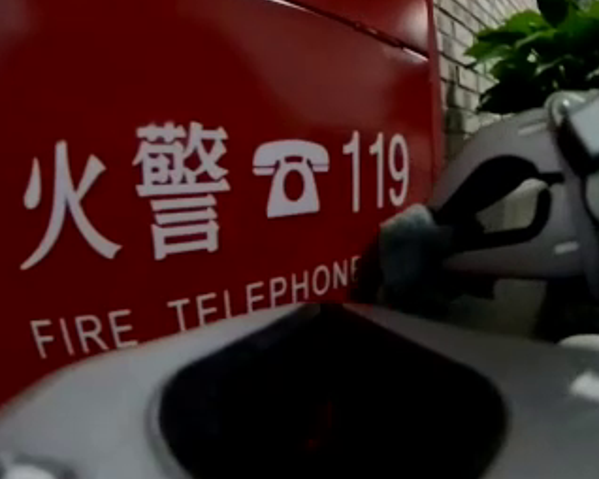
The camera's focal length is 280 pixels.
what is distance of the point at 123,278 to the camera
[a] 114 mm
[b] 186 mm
a
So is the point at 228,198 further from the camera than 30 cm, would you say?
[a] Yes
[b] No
b
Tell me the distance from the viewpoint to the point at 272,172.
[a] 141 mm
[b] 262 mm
a
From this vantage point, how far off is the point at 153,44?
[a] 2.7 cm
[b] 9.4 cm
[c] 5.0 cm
b
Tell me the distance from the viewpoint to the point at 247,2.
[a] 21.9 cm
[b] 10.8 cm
b
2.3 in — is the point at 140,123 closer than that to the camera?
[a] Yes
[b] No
b
